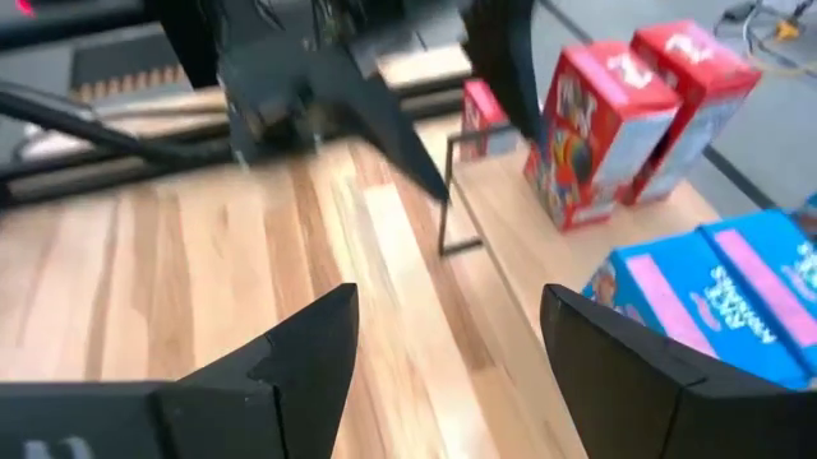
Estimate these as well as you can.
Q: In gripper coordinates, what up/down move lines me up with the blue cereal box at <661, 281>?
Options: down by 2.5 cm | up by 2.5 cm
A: down by 2.5 cm
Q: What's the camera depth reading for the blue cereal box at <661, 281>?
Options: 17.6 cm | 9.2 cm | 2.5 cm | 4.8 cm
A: 17.6 cm
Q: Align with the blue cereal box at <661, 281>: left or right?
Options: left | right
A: right
